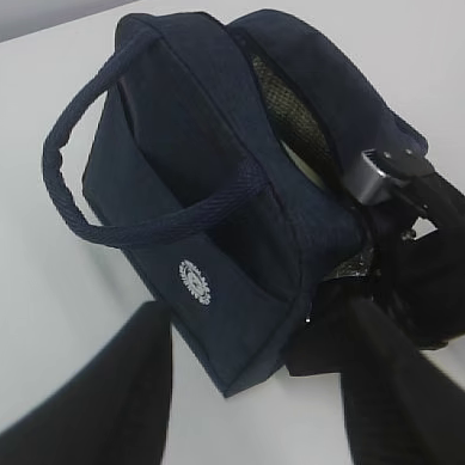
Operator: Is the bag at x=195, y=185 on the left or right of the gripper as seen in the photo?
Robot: Left.
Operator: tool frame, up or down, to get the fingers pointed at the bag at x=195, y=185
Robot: Down.
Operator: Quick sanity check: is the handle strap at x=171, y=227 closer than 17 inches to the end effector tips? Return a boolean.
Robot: True
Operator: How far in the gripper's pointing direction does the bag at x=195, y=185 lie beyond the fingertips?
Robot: 20 centimetres.
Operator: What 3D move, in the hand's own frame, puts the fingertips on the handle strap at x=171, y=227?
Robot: 4 centimetres to the left, 5 centimetres down and 16 centimetres forward.
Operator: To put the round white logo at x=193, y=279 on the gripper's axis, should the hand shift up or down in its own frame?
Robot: Down.
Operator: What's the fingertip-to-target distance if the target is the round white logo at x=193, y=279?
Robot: 24 centimetres.
